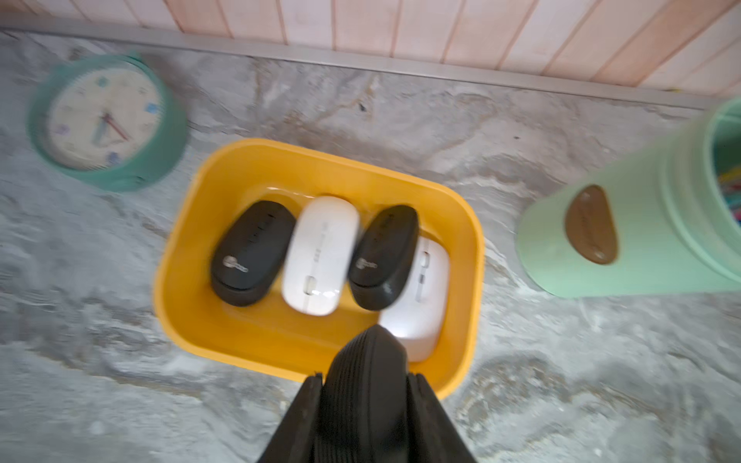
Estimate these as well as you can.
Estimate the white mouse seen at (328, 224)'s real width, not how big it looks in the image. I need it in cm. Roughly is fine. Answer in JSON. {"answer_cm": 6}
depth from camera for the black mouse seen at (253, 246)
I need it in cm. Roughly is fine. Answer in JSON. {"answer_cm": 23}
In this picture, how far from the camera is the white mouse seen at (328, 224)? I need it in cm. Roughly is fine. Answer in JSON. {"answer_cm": 24}
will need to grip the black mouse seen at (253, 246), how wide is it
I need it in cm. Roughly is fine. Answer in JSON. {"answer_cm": 6}
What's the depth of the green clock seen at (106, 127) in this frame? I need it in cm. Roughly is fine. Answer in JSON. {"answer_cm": 25}
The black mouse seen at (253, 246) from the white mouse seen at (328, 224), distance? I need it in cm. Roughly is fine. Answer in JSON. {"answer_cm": 7}
